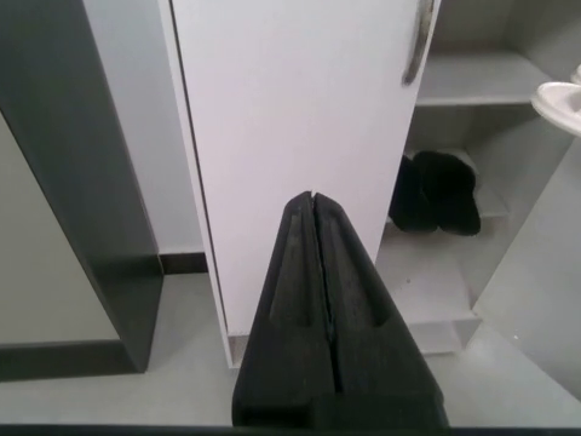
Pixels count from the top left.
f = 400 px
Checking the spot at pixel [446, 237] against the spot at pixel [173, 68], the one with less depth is the spot at pixel [173, 68].
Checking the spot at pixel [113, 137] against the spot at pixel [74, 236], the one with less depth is the spot at pixel [74, 236].
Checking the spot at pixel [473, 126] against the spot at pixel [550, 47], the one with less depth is the spot at pixel [550, 47].
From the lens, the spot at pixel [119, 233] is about 65.3 cm away.
